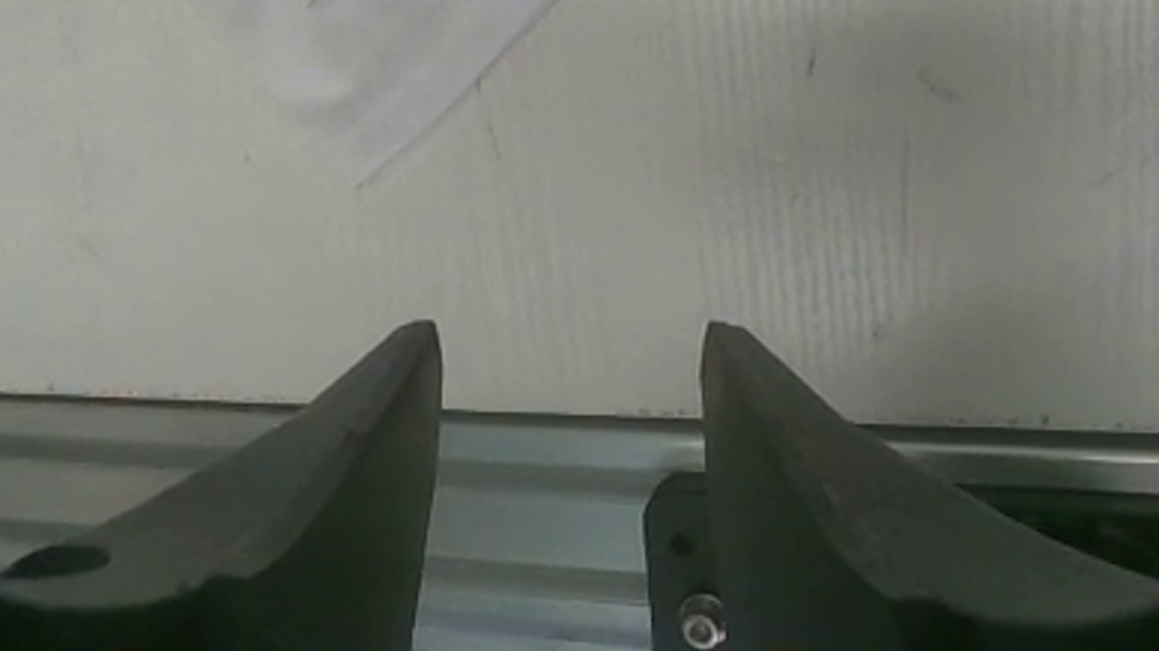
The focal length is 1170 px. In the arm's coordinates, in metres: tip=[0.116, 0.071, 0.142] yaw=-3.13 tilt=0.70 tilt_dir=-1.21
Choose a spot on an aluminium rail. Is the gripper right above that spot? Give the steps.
Aluminium rail: at (509, 488)
Where the gripper would land: (725, 153)
Offset right in the picture ≈ -0.057 m
Offset up in the picture ≈ -0.094 m
Picture right, in the arm's axes = (cos(yaw), sin(yaw)) = (cos(-3.13), sin(-3.13)) = (-1.000, -0.012)
Picture up, in the arm's axes = (-sin(yaw), cos(yaw)) = (0.012, -1.000)
Move = offset right · picture right + offset up · picture up = -0.057 · (-1.000, -0.012) + (-0.094) · (0.012, -1.000) = (0.056, 0.095) m
New position = tip + move = (0.116, 0.071) + (0.056, 0.095) = (0.172, 0.166) m
Distance to move = √(0.056² + 0.095²) = 0.110 m
Lined up (within 0.02 m)? 0.110 ≥ 0.02, so no
